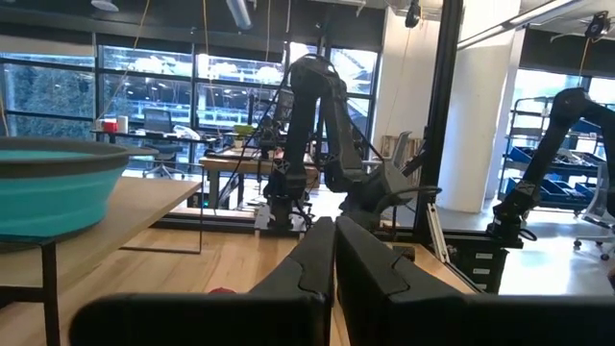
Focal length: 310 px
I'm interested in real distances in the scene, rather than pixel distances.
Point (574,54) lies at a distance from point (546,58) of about 0.38m.
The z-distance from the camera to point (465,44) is 3.89m.
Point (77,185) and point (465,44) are 4.54m apart.
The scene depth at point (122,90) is 4.12m.
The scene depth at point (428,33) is 3.92m.
